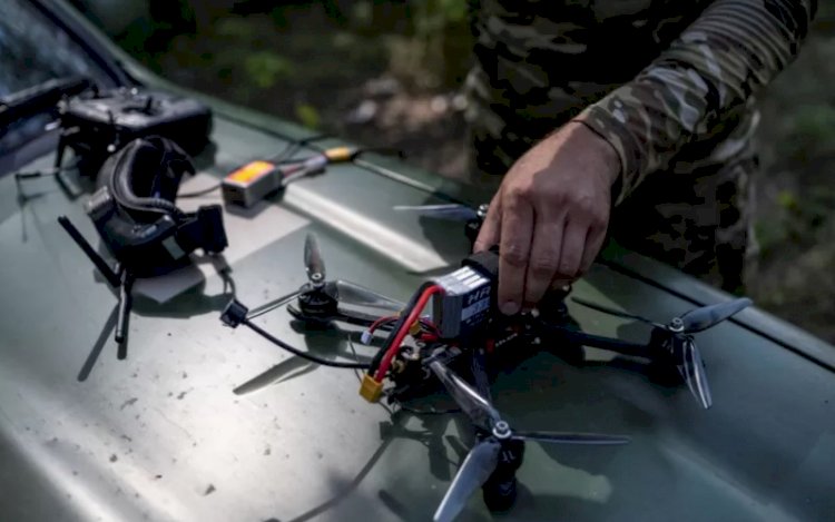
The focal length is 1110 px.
Judging by depth only, is the yellow lipo battery at (251, 183) nearer to the viewer than the red wire at (404, 331)? (Y/N)
N
What's the z-distance of the drone battery at (462, 303) from the camera? [cm]
about 90.3cm
Estimate depth: the point at (695, 196). [cm]
about 122.9cm
